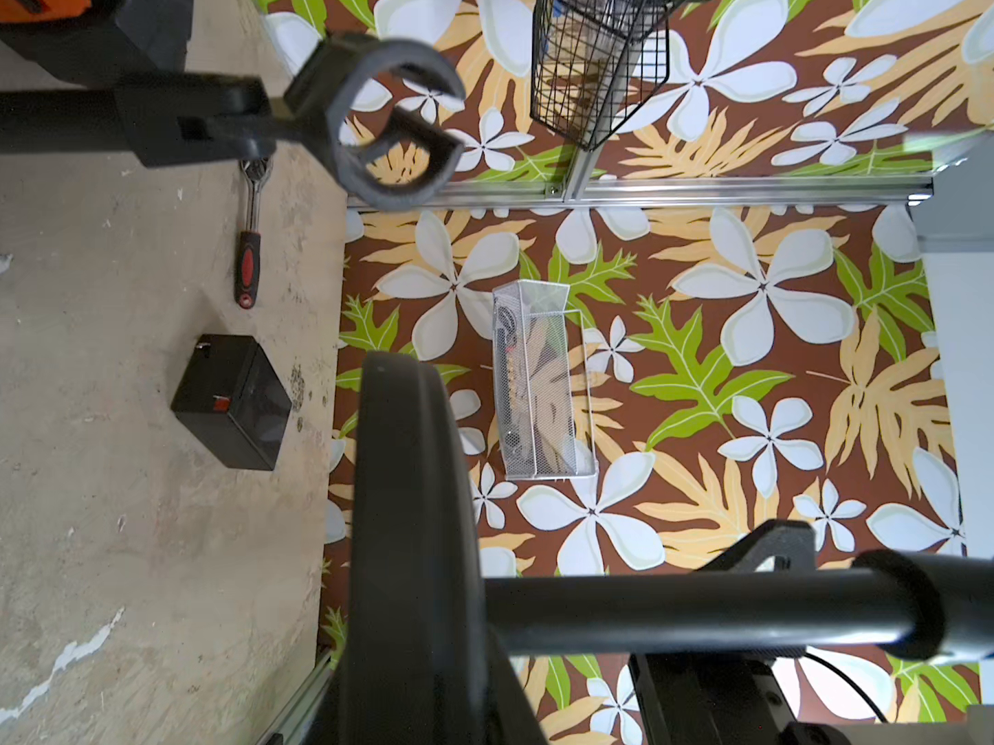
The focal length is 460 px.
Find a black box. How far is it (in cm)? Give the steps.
Pixel: (234, 403)
Endpoints: (216, 456), (251, 337)
Span in pixels = √((251 - 216)² + (456 - 337)²) = 124 px
True span ≈ 10.0 cm
Distance = focal length · true span / span in pixels = 460 · 10.0 / 124 = 37.1 cm
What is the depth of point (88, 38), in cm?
20.2
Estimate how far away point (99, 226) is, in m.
0.276
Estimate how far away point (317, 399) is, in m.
0.663
